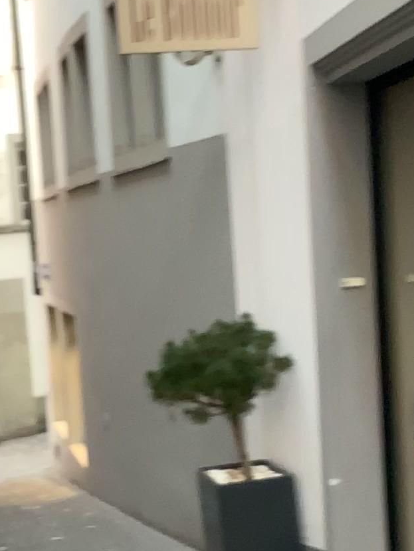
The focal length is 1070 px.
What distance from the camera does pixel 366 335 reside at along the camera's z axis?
4.87 meters

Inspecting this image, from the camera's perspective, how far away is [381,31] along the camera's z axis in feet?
14.0

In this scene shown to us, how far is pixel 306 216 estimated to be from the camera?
191 inches

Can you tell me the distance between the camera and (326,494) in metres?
4.88
